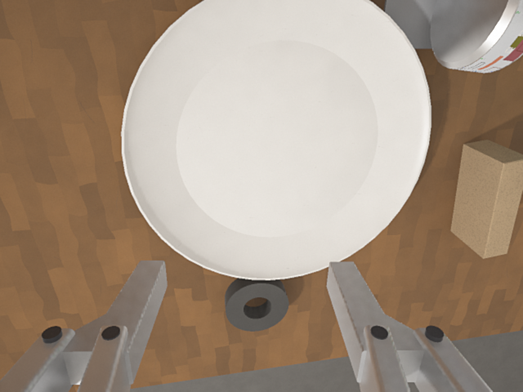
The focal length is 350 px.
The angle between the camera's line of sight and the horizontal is 62°.
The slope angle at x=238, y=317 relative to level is 0°.
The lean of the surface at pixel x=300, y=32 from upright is 72°.
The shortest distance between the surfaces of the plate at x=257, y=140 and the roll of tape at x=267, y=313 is 1.0 cm.
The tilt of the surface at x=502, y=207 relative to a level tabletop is 0°.
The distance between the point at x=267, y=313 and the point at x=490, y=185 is 26.2 cm.
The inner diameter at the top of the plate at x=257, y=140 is 26.8 cm.
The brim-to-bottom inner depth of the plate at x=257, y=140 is 1.8 cm.
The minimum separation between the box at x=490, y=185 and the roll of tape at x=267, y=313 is 20.3 cm.
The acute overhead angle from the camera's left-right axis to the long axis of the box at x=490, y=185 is 82°.
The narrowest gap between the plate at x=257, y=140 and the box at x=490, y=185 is 5.5 cm.
